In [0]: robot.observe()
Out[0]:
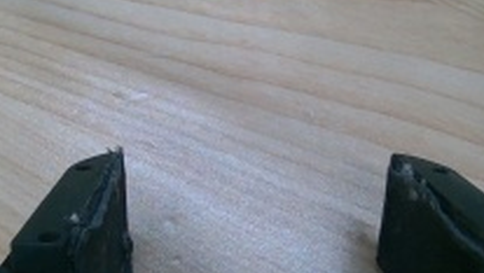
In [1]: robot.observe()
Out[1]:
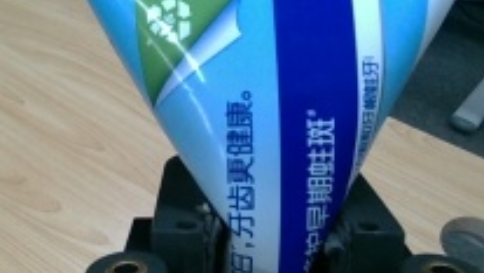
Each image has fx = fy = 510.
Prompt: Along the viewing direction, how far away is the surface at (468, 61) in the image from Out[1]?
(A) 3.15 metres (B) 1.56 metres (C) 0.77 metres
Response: B

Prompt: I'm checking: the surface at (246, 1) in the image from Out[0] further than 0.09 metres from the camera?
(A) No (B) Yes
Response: B

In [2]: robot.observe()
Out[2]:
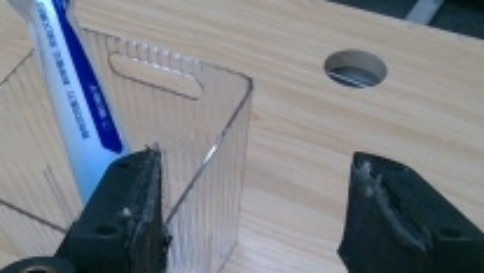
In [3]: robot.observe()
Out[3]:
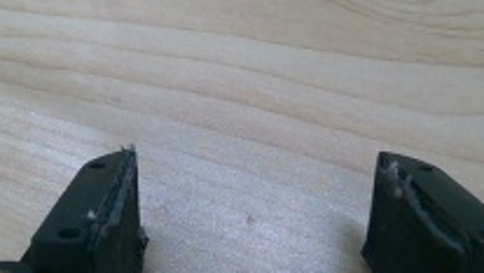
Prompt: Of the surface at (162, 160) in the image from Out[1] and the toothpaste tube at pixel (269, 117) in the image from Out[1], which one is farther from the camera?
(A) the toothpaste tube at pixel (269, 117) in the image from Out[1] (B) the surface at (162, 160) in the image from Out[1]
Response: B

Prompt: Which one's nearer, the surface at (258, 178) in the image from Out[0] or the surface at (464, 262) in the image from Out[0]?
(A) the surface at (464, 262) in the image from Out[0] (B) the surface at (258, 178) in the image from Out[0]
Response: A

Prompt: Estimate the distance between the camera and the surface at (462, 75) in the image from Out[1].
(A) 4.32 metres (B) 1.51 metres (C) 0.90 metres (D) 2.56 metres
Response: B

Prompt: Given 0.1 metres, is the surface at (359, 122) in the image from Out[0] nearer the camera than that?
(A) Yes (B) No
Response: B

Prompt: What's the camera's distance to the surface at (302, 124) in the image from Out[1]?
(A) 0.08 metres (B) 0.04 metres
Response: A

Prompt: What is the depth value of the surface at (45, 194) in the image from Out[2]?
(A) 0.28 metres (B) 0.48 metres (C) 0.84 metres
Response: A

